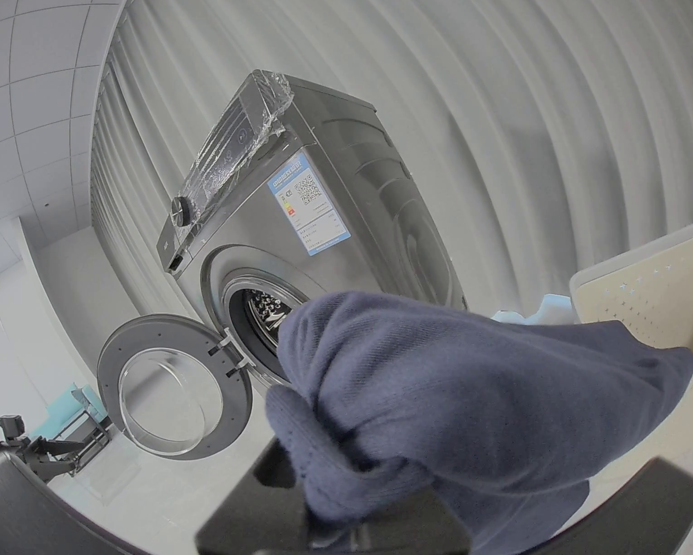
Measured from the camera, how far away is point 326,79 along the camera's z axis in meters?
0.649

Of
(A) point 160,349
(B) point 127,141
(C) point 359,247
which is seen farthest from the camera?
(B) point 127,141

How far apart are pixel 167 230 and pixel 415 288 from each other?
554 millimetres

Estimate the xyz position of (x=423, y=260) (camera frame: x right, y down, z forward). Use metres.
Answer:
(0.134, -0.029, 0.403)

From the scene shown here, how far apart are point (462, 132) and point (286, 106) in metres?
0.549

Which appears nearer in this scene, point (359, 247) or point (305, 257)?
point (359, 247)

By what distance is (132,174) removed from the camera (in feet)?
4.346

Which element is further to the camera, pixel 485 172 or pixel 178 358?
pixel 485 172

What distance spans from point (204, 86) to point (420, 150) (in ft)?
3.291

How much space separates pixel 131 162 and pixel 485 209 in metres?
2.267

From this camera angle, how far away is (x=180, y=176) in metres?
1.079

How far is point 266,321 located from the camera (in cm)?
61.5

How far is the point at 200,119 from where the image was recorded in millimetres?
857

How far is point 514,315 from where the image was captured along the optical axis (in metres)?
0.776

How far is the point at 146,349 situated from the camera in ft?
1.531

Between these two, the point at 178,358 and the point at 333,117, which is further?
the point at 178,358

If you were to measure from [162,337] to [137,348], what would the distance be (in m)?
0.081

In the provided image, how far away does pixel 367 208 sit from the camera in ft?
0.972

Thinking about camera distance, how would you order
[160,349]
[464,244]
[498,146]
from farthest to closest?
[464,244] > [498,146] > [160,349]

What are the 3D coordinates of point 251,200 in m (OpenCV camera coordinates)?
(-0.130, -0.106, 0.298)

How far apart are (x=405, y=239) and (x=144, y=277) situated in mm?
2951

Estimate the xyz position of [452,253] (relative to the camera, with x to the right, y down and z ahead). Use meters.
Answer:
(0.355, -0.080, 0.754)

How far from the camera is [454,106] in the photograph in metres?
0.534
